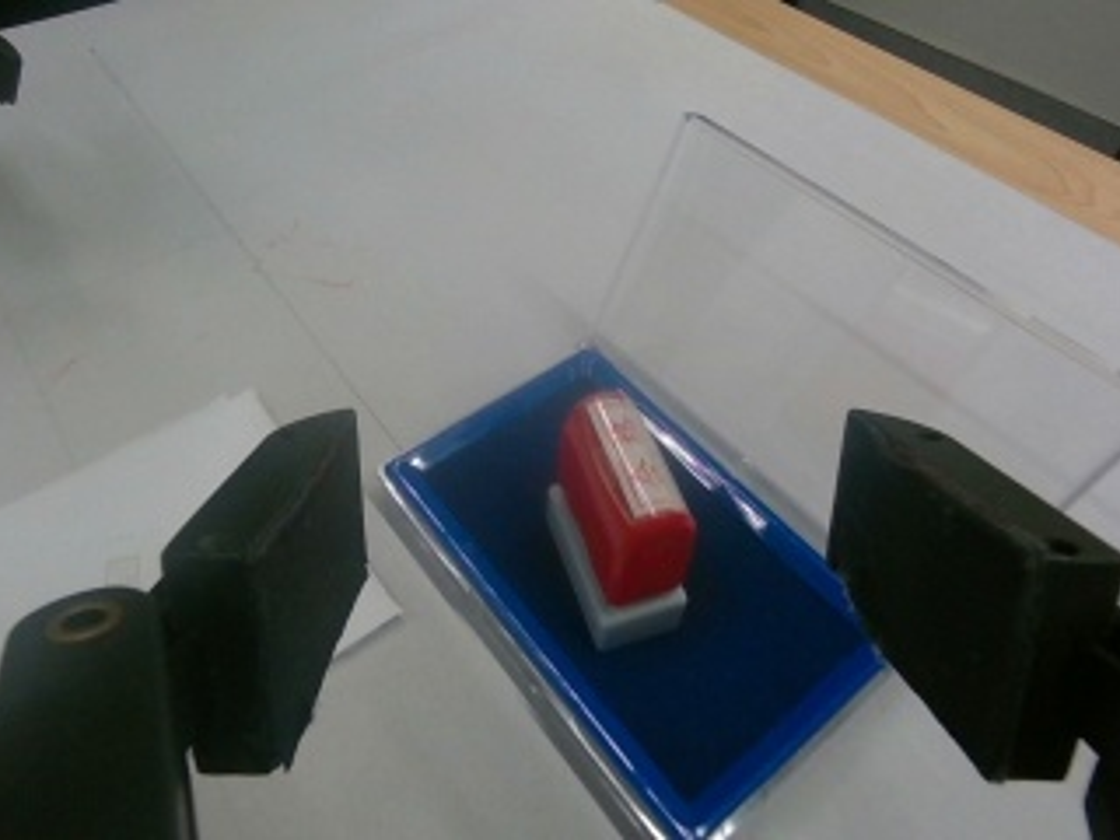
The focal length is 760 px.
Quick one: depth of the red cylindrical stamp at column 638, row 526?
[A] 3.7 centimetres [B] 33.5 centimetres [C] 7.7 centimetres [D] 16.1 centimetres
D
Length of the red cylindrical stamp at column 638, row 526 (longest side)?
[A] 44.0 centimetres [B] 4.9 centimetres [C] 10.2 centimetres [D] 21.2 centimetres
B
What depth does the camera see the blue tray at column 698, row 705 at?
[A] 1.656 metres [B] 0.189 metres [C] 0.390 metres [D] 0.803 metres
B
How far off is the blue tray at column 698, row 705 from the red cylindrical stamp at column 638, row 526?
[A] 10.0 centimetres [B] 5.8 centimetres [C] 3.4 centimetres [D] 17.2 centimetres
B
